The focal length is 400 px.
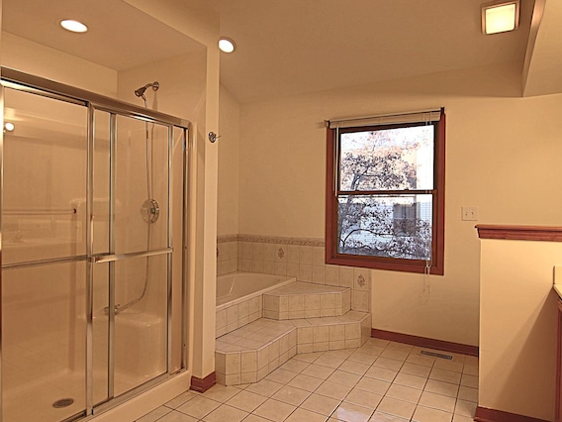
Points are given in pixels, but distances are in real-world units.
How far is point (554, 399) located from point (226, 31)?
3.27 m

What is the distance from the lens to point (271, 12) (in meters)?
2.92

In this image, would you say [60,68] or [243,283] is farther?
[243,283]

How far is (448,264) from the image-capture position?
3.44 metres

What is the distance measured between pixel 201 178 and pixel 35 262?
1.08m

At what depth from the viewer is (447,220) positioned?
3440 mm

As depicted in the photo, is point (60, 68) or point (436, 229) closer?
point (60, 68)

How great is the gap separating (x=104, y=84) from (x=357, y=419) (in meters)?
2.79

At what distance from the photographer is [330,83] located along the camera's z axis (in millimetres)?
3841

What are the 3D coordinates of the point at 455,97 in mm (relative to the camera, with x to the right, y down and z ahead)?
(1470, -954, 3396)

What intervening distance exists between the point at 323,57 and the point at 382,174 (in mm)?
1177

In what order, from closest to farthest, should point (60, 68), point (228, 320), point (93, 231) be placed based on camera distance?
point (93, 231), point (60, 68), point (228, 320)

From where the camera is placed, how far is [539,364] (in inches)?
86.5

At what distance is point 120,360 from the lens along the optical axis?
2335mm

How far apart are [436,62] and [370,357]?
2482 millimetres

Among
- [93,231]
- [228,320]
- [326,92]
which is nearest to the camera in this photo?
[93,231]

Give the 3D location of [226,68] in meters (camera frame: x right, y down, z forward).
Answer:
(-0.52, -1.35, 3.82)

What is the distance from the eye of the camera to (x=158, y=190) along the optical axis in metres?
2.56

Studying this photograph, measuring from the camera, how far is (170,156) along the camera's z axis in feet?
8.55

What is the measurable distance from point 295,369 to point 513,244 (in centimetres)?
175

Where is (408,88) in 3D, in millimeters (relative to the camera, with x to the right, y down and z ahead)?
(1131, -1087, 3588)

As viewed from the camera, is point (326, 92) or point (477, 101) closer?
point (477, 101)

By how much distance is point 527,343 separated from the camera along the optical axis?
2218 mm
